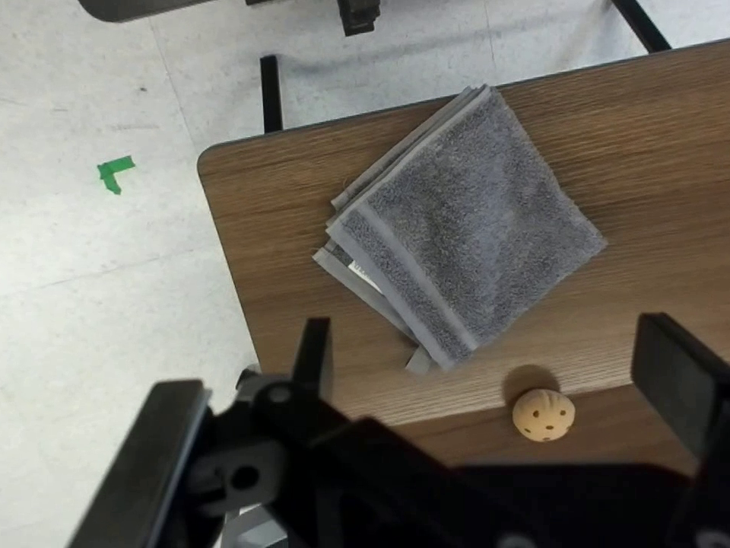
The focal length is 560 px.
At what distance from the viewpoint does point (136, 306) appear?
4.321 ft

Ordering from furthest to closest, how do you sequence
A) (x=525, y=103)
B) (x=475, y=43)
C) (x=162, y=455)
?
(x=475, y=43), (x=525, y=103), (x=162, y=455)

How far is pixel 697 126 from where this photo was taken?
43.0cm

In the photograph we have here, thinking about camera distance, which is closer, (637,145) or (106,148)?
(637,145)

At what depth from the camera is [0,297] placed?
1302mm

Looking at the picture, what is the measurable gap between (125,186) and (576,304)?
1.024 metres

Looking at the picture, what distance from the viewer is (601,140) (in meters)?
0.434

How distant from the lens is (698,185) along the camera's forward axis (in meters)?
0.448

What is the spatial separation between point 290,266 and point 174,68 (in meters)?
0.818

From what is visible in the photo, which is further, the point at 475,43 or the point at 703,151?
the point at 475,43

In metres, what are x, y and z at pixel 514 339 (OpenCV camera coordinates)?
(0.136, 0.060, 0.500)

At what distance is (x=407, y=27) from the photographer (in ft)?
3.568

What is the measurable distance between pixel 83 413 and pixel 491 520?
1.568 m

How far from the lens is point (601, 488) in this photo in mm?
85

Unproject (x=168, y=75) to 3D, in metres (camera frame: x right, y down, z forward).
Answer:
(-0.387, -0.391, 1.123)

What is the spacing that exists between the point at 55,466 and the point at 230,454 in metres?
1.655

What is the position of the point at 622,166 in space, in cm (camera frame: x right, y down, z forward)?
(20.8, -8.7, 44.2)

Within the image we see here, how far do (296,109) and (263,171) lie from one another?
2.457 ft

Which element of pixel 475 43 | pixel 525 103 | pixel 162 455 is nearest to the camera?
pixel 162 455

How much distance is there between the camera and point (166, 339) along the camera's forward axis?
135.3 centimetres

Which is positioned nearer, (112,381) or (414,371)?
(414,371)

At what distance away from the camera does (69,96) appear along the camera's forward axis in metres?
1.137

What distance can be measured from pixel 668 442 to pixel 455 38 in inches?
33.44
